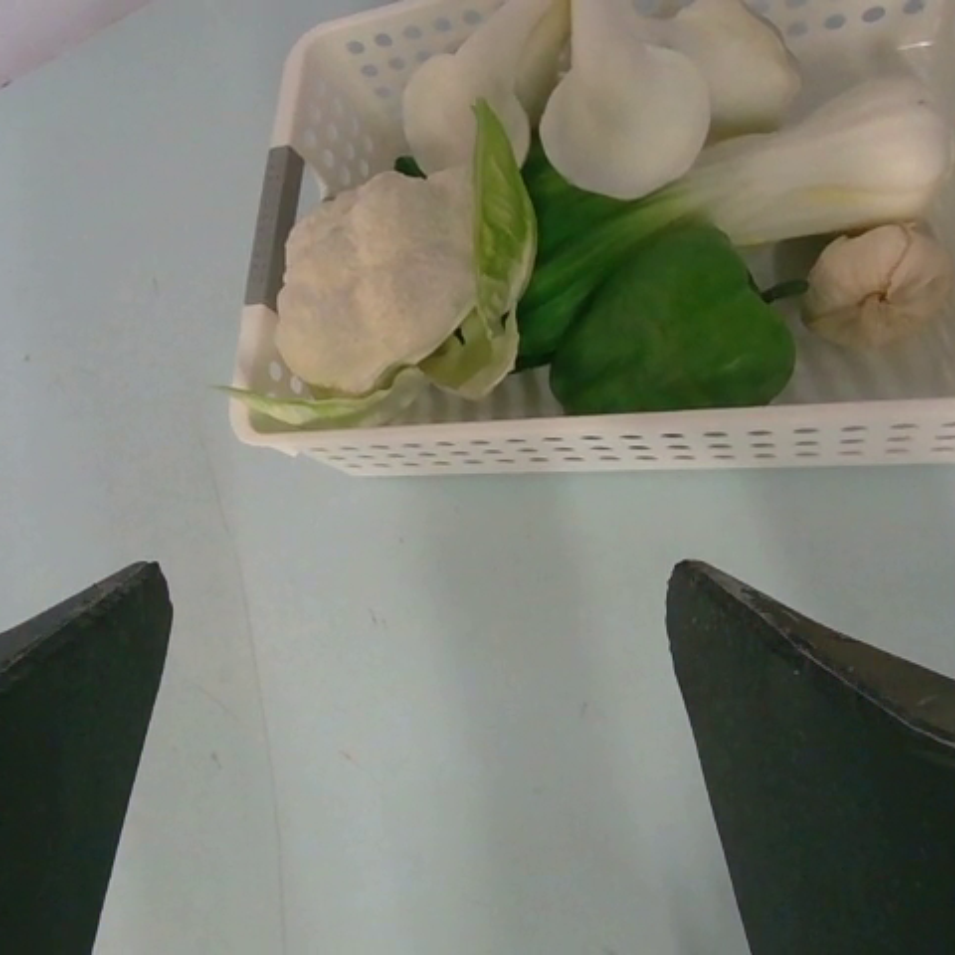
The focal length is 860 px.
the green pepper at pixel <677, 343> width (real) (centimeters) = 7.2
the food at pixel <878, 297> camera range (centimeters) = 30.6
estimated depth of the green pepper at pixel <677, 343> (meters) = 0.298
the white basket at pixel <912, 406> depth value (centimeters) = 26.4
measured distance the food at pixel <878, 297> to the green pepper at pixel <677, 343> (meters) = 0.078
